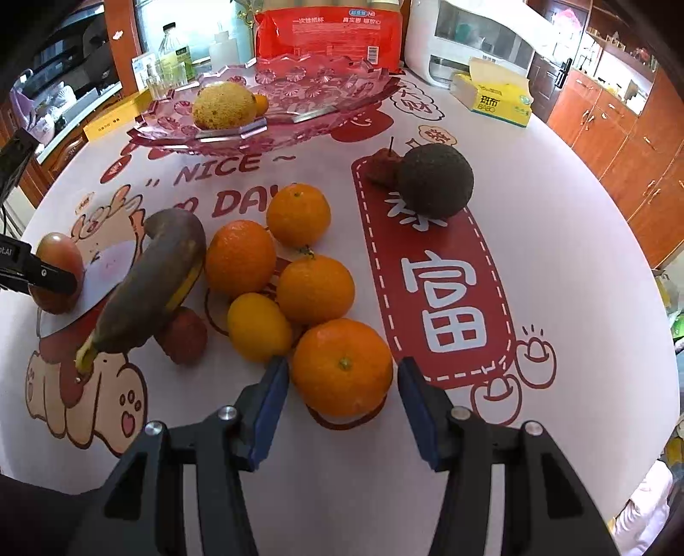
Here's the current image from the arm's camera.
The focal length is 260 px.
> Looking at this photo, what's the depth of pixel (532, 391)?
0.130 metres.
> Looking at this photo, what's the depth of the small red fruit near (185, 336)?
0.115 metres.
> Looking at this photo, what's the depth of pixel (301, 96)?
0.270 metres.
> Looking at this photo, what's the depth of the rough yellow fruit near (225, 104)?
0.179 metres.
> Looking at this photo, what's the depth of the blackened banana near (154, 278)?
0.096 metres.
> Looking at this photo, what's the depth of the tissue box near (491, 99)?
0.296 metres.
